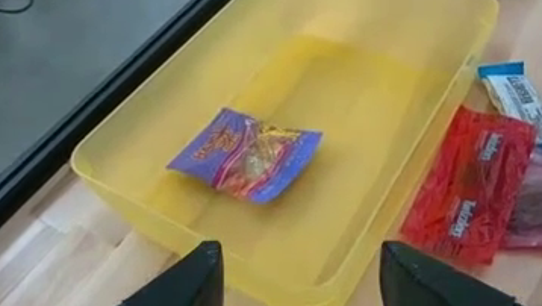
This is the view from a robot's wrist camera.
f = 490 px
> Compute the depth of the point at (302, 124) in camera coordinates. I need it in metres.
Roughly 0.379 m.
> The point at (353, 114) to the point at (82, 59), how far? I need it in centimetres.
Roughly 182.7 cm.
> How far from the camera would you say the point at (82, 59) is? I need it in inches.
Roughly 77.6 in.
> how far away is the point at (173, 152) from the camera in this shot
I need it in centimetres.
Roughly 37.6 cm.
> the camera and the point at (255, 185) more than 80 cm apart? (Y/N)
N.
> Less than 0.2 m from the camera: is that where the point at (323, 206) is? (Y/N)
N.
